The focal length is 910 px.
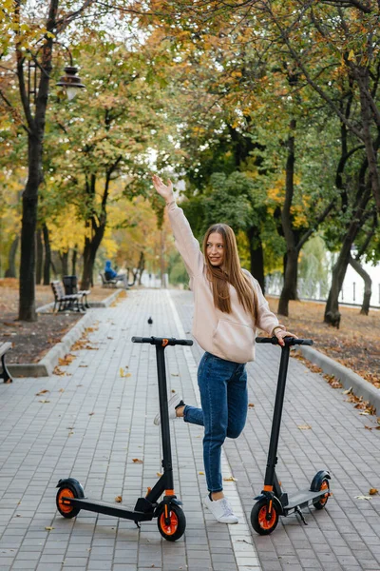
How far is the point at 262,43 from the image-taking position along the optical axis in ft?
50.6

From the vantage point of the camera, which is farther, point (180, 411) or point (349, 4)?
point (349, 4)

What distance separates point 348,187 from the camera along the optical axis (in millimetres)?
24516

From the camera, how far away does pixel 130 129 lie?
31781 mm

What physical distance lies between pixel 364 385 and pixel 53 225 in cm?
3403

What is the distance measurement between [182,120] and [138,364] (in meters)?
11.4

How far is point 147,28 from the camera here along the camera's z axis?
16172 mm

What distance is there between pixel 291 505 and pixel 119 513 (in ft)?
3.48

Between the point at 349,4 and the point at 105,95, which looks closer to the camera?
the point at 349,4

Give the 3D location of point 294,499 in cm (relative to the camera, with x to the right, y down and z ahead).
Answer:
(66, 136, 577)

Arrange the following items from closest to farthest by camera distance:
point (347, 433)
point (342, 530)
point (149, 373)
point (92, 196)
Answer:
point (342, 530)
point (347, 433)
point (149, 373)
point (92, 196)

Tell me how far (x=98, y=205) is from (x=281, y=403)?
1197 inches

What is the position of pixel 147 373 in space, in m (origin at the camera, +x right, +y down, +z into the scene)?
(-0.60, 1.24, 12.80)

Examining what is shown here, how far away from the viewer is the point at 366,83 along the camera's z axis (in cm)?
1455

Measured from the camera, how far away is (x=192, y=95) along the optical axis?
2020cm

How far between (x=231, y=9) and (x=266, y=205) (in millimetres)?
22473

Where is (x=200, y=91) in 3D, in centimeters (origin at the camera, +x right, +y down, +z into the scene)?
(24, -433, 2028)

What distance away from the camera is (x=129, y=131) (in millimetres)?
31844

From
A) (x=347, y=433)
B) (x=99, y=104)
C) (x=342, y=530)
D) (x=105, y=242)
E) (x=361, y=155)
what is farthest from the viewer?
(x=105, y=242)

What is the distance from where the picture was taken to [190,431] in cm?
861

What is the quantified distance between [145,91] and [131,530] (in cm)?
2797

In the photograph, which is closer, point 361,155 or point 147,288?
point 361,155

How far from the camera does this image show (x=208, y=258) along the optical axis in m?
5.60
